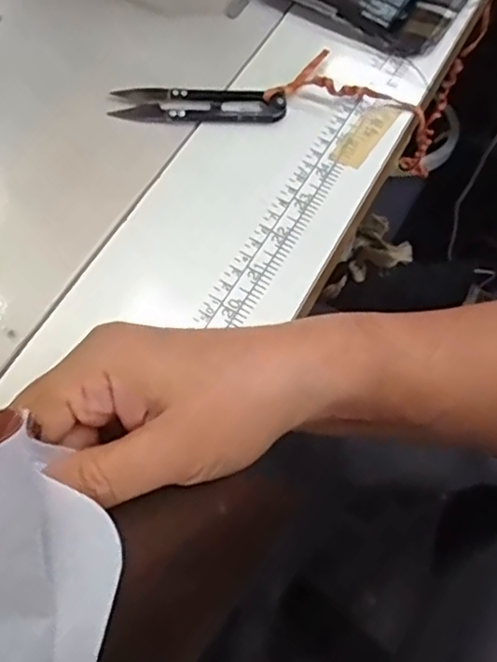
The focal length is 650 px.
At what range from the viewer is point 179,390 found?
0.778 ft

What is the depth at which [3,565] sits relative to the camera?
8.71 inches

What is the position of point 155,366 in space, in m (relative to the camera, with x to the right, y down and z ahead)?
(-0.033, 0.012, 0.236)

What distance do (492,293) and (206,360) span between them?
3.514 ft

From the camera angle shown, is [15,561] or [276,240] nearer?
[15,561]

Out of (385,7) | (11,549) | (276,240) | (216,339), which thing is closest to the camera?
(11,549)

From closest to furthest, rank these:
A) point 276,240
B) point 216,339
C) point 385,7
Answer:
1. point 216,339
2. point 276,240
3. point 385,7

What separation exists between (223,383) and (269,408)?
0.022 metres

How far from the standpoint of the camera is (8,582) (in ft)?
0.729

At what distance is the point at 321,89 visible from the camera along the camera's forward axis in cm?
37.4

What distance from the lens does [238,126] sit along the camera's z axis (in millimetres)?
369

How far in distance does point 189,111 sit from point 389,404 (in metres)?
0.206

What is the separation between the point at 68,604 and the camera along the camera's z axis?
0.742 feet

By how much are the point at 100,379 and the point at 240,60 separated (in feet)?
0.902

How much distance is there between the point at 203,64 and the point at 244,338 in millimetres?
252

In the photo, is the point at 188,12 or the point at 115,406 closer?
the point at 115,406

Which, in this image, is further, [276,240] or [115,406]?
[276,240]

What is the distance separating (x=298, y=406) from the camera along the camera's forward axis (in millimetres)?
255

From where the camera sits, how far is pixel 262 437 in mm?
250

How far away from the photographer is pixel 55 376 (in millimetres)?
232

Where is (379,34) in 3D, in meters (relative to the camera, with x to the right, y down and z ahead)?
(0.083, -0.187, 0.391)

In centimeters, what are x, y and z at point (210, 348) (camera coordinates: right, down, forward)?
(-1.4, 0.6, 24.4)

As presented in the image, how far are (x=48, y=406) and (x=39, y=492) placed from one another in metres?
0.029
